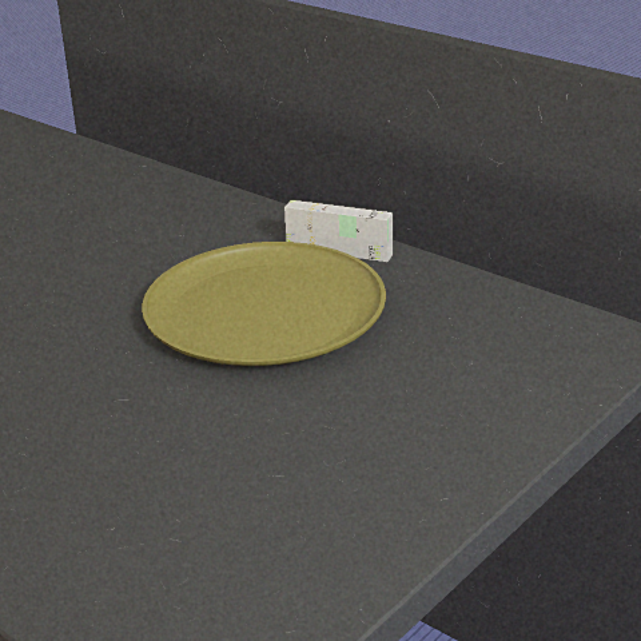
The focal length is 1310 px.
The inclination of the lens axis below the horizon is 30°.
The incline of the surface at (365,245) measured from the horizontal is 90°.
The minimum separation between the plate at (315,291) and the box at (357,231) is 1.2 centimeters.
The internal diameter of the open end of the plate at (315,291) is 19.5 centimeters.
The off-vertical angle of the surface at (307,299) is 90°.
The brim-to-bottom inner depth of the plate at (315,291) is 1.2 centimeters.
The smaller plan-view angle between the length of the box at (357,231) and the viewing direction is 68°.
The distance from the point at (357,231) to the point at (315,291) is 7.9 centimeters.
